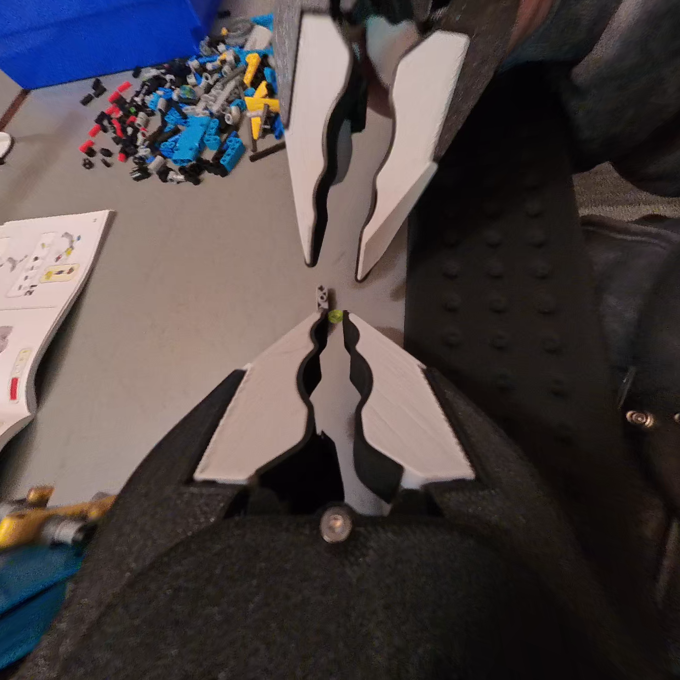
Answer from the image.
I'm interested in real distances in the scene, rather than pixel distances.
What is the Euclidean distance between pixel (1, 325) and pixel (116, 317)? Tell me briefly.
Close to 9.3 cm.
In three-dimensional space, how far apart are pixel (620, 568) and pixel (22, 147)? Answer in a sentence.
The distance is about 61.8 cm.
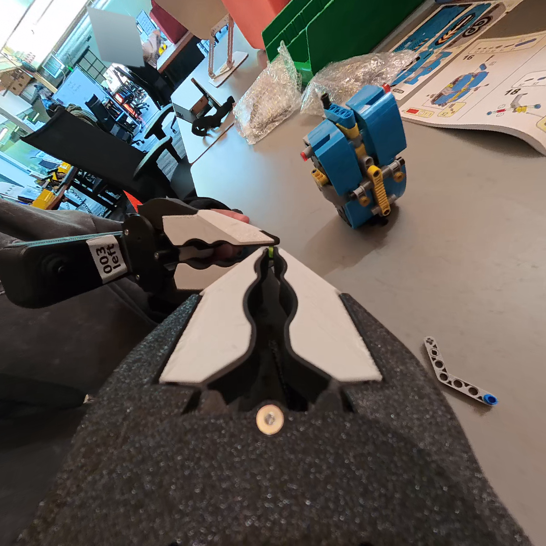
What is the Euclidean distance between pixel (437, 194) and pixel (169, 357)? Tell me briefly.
Close to 27.4 cm.
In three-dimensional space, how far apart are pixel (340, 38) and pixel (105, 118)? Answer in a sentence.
The distance is about 440.9 cm.
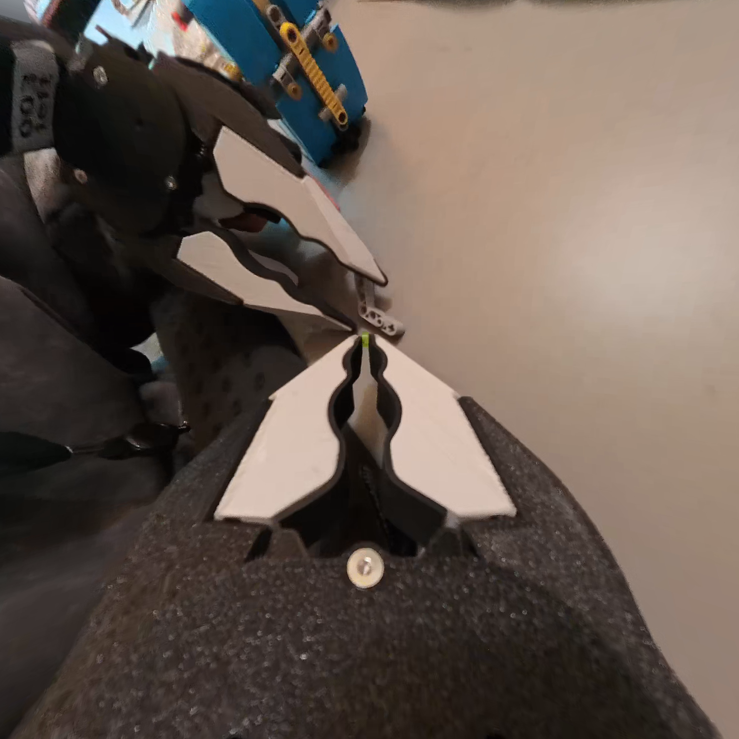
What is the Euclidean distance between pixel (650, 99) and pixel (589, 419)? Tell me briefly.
Close to 15.1 cm.
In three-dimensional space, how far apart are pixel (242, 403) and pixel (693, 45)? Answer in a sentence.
The distance is about 28.8 cm.
